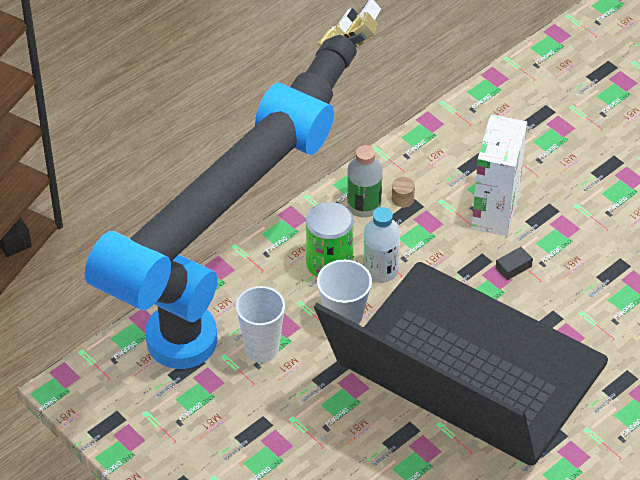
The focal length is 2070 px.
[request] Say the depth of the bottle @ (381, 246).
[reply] Approximately 318cm.
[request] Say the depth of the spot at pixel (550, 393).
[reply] Approximately 309cm.
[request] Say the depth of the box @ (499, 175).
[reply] Approximately 320cm.
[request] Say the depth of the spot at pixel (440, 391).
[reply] Approximately 296cm.
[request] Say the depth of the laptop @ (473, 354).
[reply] Approximately 314cm.
